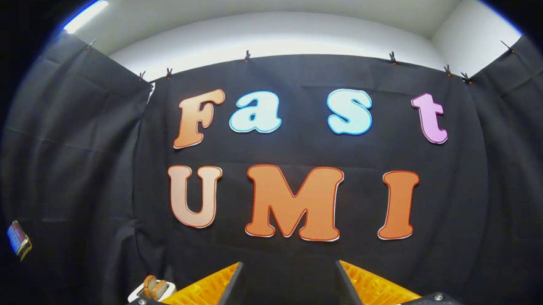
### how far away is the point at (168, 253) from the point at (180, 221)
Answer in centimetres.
Best guess: 24.2 centimetres.

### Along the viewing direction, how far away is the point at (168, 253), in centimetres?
About 81.8 centimetres from the camera.

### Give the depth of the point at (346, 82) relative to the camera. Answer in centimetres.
The camera is 80.3 centimetres from the point at (346, 82).

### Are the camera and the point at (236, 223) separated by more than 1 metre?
No.

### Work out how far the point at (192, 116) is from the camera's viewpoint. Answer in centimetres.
Estimated at 93.0 centimetres.

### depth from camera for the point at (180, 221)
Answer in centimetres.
It's roughly 82.4 centimetres from the lens.

